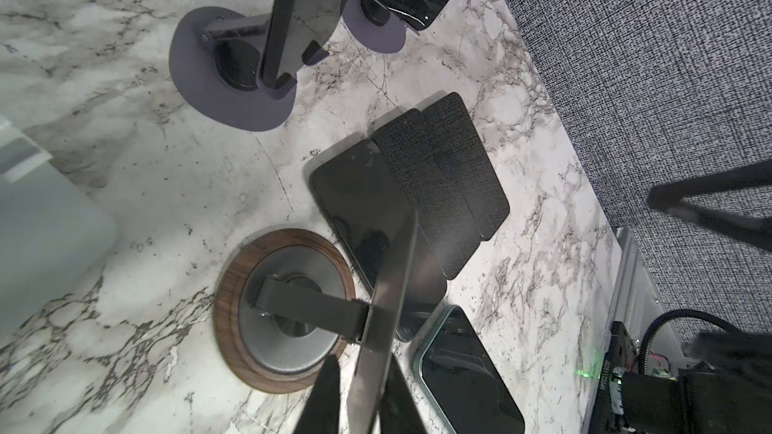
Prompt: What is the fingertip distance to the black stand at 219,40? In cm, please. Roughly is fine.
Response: 20 cm

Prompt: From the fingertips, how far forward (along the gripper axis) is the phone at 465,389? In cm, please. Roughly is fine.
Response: 10 cm

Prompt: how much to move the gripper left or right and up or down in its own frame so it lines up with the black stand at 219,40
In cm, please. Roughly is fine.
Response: Left 9 cm, up 8 cm

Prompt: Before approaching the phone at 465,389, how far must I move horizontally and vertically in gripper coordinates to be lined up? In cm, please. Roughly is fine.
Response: Right 9 cm, down 17 cm

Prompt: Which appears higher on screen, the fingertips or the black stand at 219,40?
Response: The black stand at 219,40

